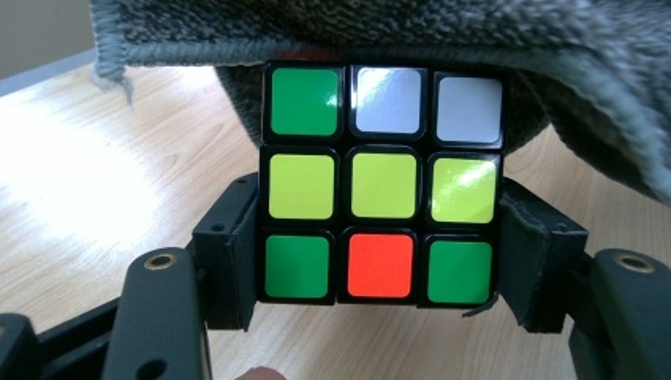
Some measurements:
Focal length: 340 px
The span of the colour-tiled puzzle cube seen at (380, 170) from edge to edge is 58 mm.
